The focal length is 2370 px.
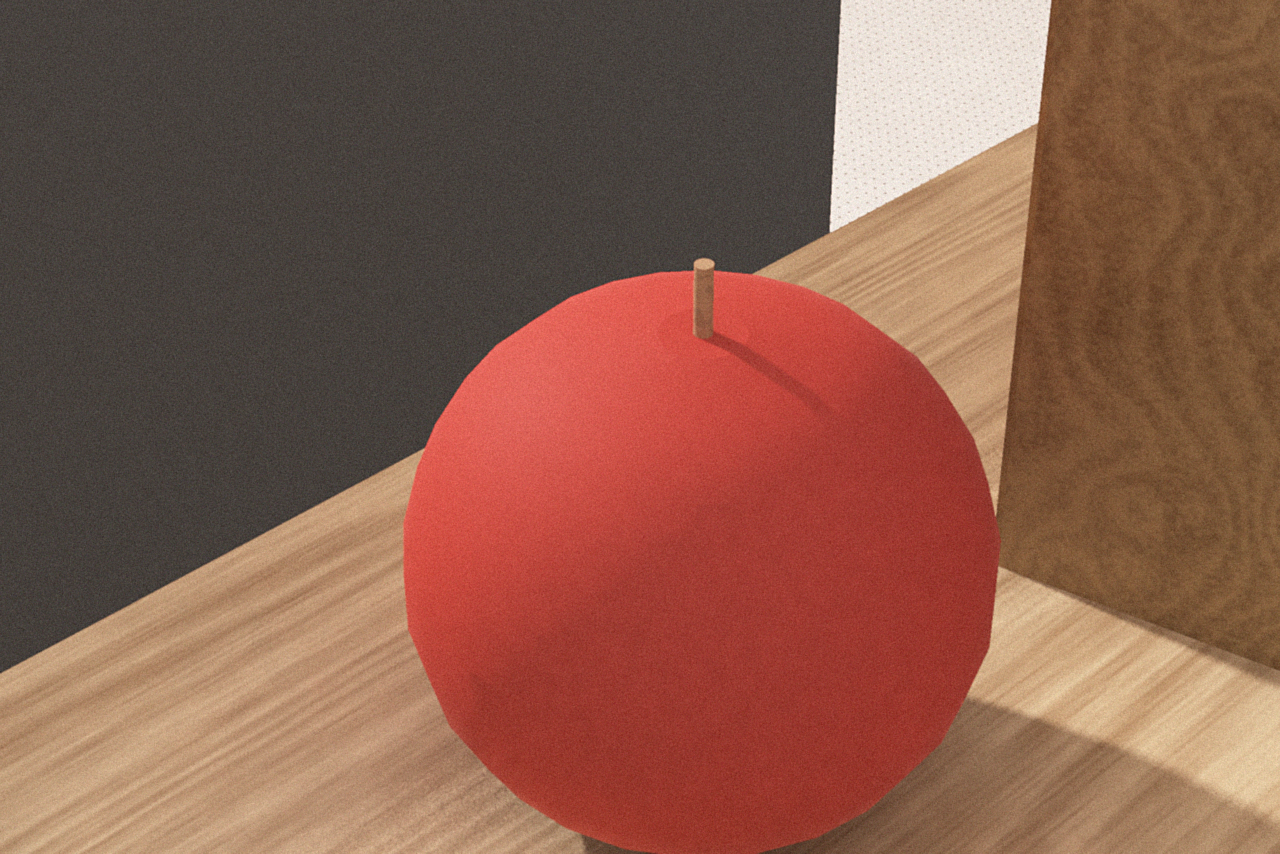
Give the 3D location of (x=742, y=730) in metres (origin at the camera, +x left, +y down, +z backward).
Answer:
(-0.012, 0.036, -0.283)

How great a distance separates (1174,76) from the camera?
312 millimetres

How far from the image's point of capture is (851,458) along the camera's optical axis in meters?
0.286

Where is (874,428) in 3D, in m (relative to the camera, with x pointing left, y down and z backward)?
(-0.029, 0.000, -0.290)

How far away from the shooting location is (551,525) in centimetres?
28.3

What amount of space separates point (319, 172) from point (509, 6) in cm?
8.2

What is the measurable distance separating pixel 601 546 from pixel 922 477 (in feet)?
0.136

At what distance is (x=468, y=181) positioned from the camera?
75.4 cm

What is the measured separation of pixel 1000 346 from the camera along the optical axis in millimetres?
423

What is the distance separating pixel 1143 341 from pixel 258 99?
396 mm

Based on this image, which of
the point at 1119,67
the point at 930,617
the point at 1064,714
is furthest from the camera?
the point at 1064,714

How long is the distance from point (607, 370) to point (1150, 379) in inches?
3.56

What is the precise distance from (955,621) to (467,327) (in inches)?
19.80

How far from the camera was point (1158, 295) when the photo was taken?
33.1cm

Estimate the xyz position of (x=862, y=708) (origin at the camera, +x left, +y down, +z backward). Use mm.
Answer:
(-27, 34, -286)

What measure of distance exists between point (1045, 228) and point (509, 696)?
0.348 ft

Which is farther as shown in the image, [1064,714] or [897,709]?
[1064,714]

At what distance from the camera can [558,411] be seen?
29.0 cm

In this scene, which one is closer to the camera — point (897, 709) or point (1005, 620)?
point (897, 709)

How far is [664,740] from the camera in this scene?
28.3 cm

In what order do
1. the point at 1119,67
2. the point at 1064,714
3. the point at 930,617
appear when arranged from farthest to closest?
the point at 1064,714, the point at 1119,67, the point at 930,617

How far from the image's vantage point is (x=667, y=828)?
0.295m
